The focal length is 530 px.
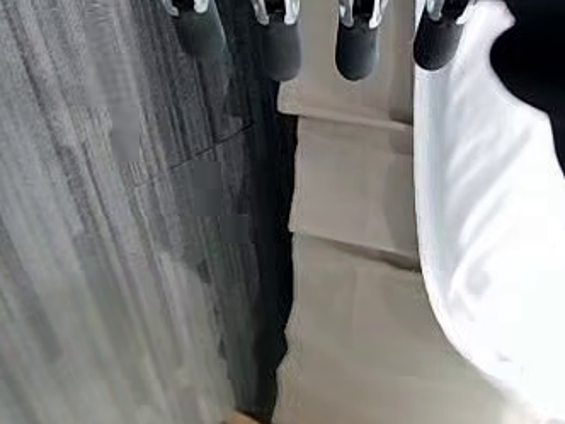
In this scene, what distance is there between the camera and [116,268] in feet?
2.648

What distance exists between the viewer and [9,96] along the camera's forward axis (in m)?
0.622

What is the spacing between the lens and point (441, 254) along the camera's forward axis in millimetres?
592

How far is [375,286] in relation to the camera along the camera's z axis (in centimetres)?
78.3

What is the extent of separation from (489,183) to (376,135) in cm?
15.3

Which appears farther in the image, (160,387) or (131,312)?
(160,387)

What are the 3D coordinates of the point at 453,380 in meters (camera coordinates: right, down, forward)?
(0.247, 0.241, 0.779)

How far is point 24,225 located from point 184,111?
27.2cm

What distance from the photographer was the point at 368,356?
33.51 inches

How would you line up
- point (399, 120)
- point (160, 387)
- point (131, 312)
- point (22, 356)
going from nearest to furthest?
point (399, 120) < point (22, 356) < point (131, 312) < point (160, 387)

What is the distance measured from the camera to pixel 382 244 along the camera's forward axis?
69.5 centimetres

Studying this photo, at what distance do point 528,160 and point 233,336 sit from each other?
68.7 cm

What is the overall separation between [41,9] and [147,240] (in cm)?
36.1

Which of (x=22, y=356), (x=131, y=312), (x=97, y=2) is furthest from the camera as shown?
(x=131, y=312)

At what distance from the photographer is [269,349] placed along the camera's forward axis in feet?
3.801

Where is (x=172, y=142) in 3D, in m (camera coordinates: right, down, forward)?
(-0.166, -0.107, 0.815)

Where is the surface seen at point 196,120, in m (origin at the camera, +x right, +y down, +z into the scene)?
(-0.134, -0.146, 0.837)

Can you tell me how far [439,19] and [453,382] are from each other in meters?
0.734

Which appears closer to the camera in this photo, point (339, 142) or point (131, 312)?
point (339, 142)

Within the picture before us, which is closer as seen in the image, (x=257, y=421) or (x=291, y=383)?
(x=291, y=383)

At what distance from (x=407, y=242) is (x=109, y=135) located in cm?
42.3

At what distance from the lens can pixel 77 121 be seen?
0.694 metres

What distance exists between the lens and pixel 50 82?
0.651m
